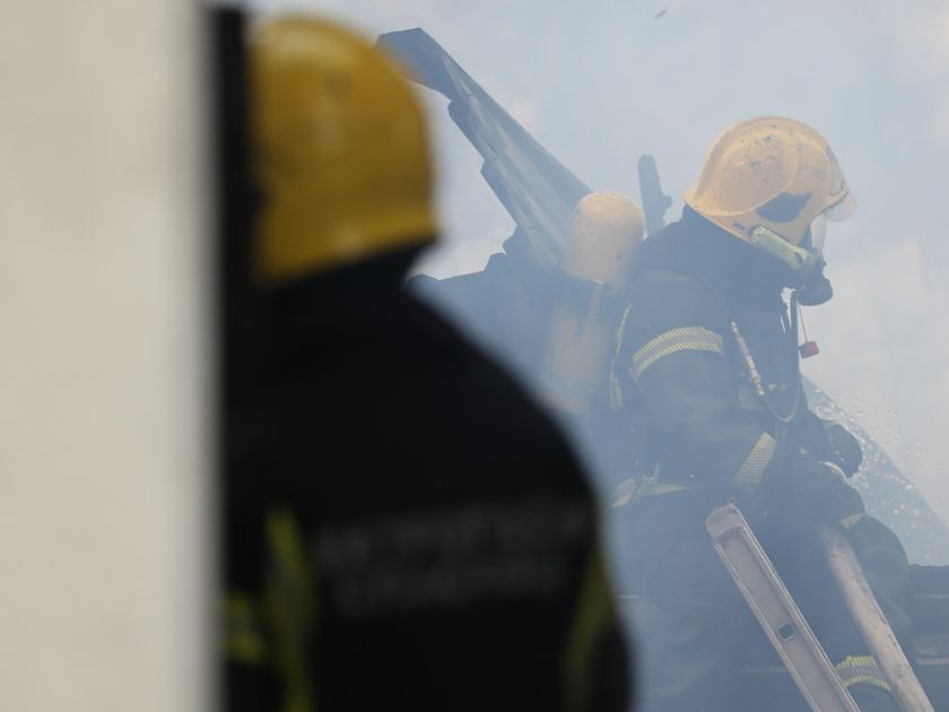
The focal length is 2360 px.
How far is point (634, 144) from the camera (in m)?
4.29
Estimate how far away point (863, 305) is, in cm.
431.0
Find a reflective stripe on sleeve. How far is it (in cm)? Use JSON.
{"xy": [676, 346], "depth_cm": 389.5}
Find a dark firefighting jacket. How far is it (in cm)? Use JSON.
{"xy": [716, 382], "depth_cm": 391.5}
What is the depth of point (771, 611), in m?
3.97
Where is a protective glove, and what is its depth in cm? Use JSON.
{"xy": [816, 496], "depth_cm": 402.0}
